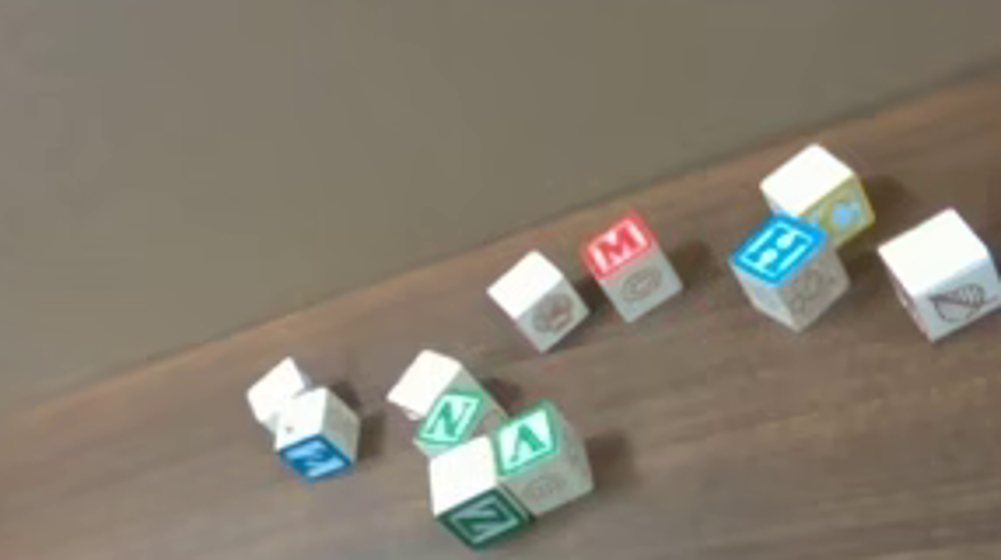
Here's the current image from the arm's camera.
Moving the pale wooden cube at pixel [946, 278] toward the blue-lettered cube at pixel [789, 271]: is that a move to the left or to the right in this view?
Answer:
left
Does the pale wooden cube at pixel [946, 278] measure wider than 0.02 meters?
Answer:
yes
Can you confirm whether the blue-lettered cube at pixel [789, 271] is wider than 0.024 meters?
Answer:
yes
